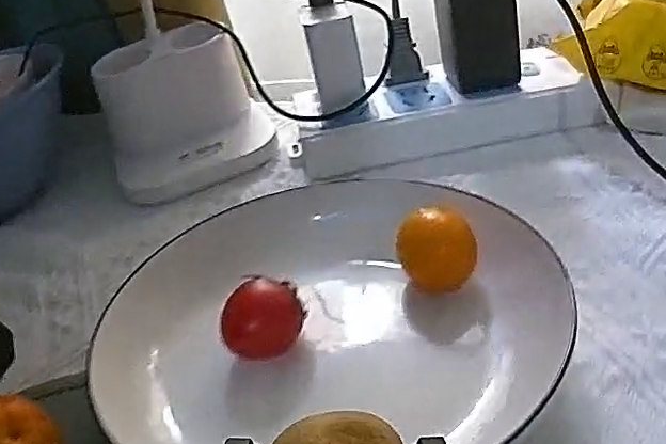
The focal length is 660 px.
I'm curious how wide the orange at (x=433, y=238) is.
3.2 cm.
Is the red tomato at (x=262, y=324)'s width under 7 cm? Answer yes or no.
Yes.
what's the real distance the orange at (x=433, y=238) to the white plate at (x=469, y=363)
5.3 cm.
